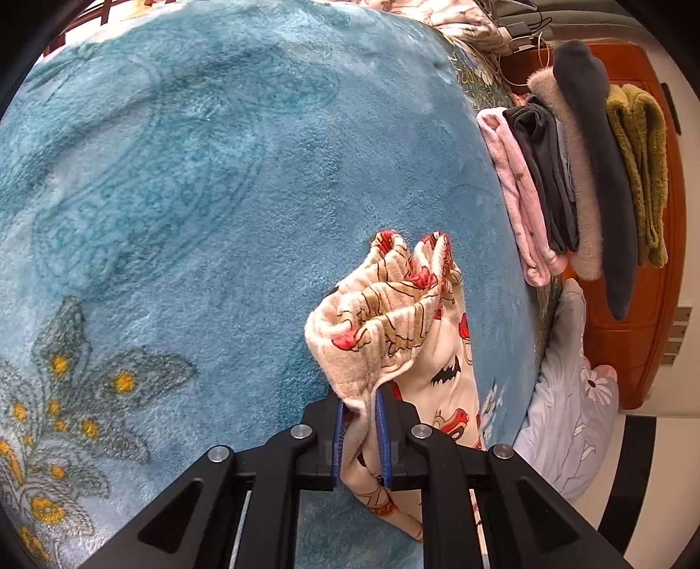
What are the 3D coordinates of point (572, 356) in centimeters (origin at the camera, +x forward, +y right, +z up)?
(55.2, 60.7, -14.1)

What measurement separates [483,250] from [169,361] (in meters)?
0.294

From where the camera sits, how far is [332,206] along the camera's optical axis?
0.130 m

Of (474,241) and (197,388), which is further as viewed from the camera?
(474,241)

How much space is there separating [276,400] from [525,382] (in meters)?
0.524

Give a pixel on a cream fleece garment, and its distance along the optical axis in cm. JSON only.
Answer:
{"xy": [393, 315], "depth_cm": 12.0}

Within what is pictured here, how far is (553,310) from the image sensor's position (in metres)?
0.657

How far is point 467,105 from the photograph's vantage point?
0.264 m

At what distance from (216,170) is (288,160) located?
0.118 ft

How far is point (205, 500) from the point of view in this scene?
4.5cm

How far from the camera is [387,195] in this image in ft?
0.521

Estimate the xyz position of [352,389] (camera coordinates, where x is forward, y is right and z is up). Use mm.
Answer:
(107, -1, -34)

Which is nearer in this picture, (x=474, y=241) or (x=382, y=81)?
(x=382, y=81)

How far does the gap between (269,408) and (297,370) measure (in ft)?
0.071

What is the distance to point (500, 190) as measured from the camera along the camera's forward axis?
0.322m

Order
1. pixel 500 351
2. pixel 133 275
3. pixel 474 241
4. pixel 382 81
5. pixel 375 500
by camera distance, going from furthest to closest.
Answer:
pixel 500 351, pixel 474 241, pixel 382 81, pixel 375 500, pixel 133 275

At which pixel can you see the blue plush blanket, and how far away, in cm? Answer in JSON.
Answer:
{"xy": [197, 197], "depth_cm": 8.5}

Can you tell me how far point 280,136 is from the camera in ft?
0.353

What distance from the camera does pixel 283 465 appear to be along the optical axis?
6.1cm
